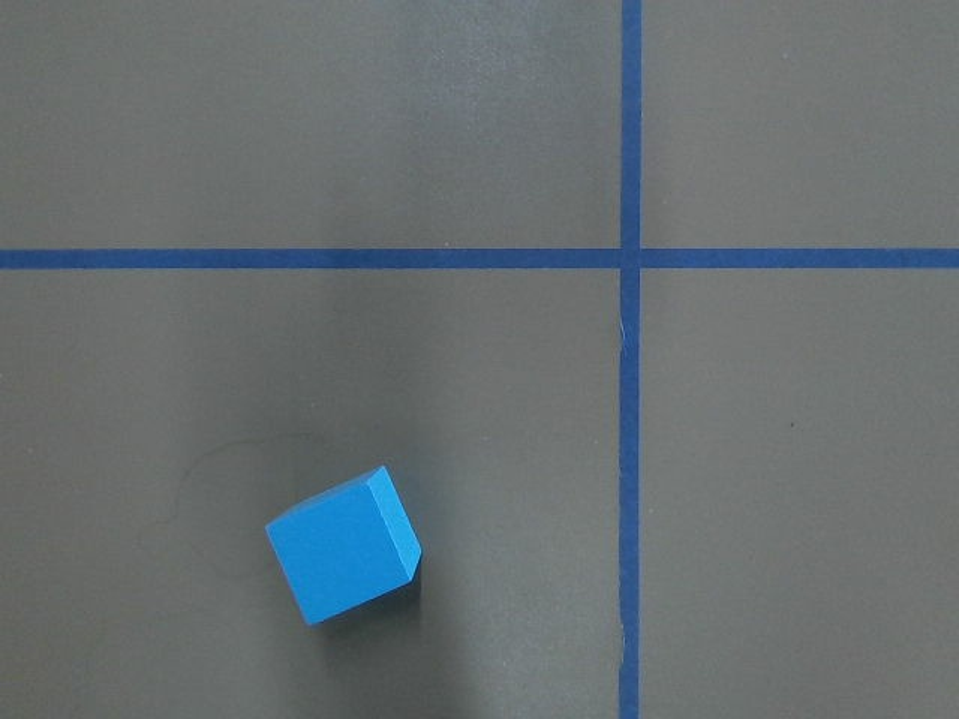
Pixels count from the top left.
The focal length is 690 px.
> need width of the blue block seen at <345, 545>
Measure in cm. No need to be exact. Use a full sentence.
In reality, the blue block seen at <345, 545> is 6 centimeters wide.
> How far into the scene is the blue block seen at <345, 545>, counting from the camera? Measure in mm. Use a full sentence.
Looking through the camera, the blue block seen at <345, 545> is about 306 millimeters away.
